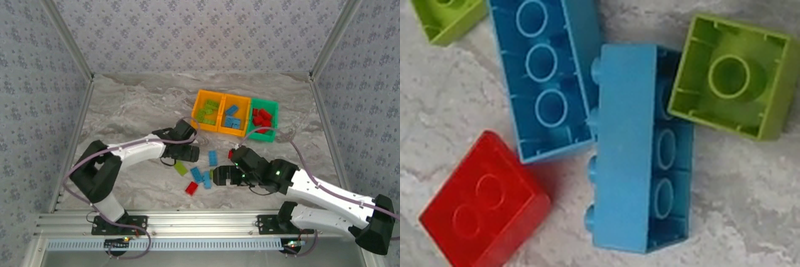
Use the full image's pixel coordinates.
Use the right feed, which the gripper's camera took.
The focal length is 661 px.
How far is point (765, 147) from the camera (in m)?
0.215
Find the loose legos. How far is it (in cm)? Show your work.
Position in the image: (638, 152)
Endpoints: (638, 253), (645, 45)
Span in the image = √((645 − 638)² + (253 − 45)²) = 208 px
True span ≈ 6.3 cm
Depth = focal length × true span / span in the image = 661 × 6.3 / 208 = 20.0 cm
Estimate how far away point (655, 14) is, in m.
0.230
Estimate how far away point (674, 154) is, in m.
0.217
